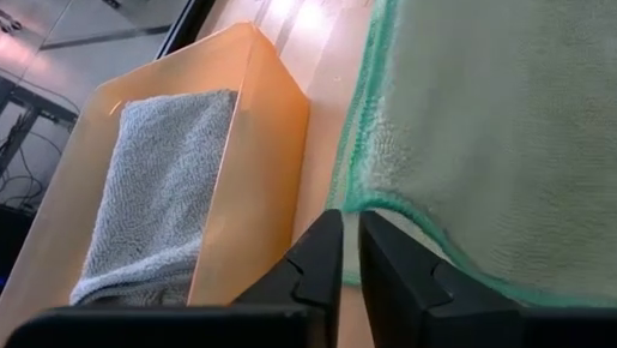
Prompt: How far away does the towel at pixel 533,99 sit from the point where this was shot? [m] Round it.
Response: 0.17m

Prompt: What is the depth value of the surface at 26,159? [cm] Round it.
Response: 268cm

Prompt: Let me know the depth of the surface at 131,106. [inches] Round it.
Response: 10in

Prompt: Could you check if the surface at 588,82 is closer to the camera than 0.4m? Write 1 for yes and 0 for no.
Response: 1

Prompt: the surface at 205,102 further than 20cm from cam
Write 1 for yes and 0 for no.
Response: 1

